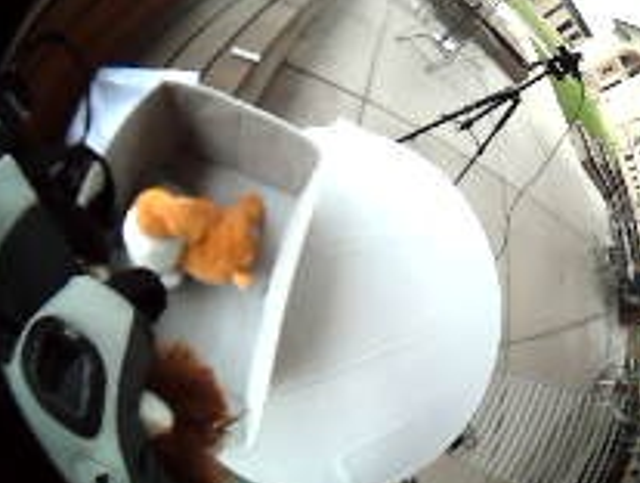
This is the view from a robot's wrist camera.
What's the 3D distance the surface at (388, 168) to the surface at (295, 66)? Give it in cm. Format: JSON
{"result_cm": 148.0}
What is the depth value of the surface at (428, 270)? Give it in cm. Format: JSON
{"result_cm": 47.2}
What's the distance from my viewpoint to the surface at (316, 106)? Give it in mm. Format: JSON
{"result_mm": 1395}
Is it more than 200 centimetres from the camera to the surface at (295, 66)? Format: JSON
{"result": false}
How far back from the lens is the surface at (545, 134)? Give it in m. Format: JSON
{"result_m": 2.349}
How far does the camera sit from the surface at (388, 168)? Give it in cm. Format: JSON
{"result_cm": 49.0}
